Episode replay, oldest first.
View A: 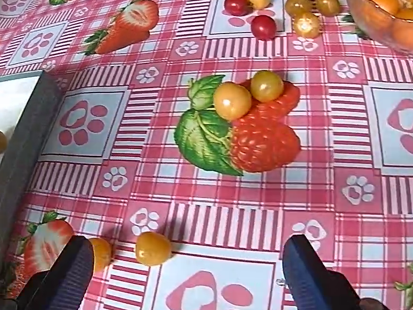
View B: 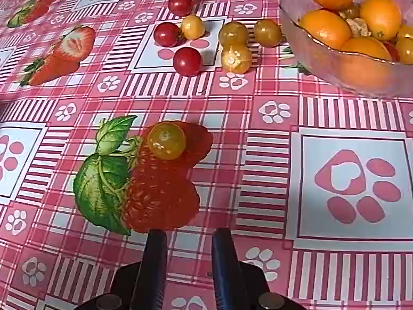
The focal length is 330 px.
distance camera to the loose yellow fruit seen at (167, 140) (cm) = 18.3
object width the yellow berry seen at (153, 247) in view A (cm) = 2.0
